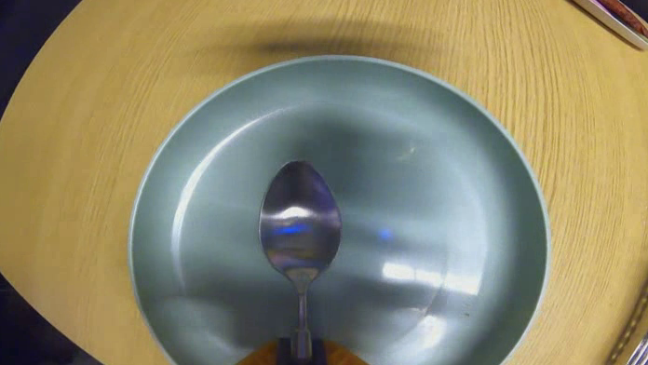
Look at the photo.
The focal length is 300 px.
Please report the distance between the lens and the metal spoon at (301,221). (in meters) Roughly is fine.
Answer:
It's 0.14 meters away.
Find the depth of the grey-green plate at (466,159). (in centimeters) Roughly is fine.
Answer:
Close to 14 centimeters.
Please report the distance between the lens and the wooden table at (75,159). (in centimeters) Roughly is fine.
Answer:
Roughly 18 centimeters from the viewpoint.
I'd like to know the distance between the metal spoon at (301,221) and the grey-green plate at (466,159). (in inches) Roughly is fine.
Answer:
Close to 4 inches.
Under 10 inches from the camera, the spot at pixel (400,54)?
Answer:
Yes
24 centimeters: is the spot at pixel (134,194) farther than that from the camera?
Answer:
No
